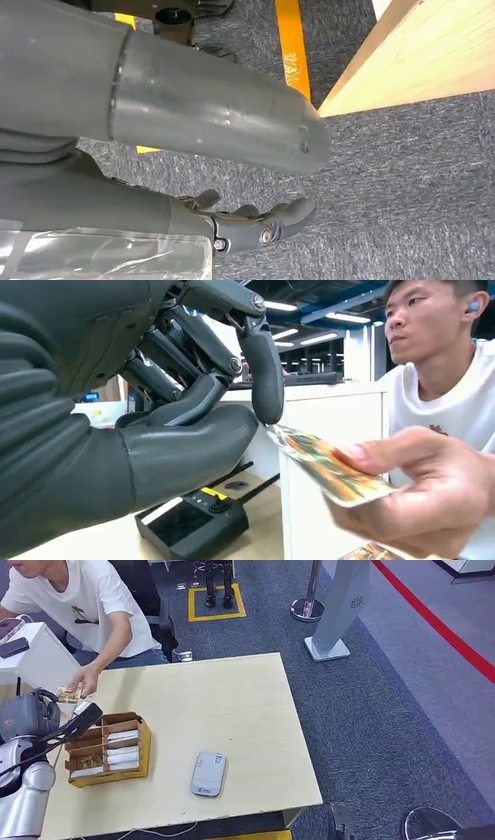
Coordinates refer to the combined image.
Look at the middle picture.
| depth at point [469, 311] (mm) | 423 |
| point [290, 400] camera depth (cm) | 28.1 |
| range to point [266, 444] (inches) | 23.2 |
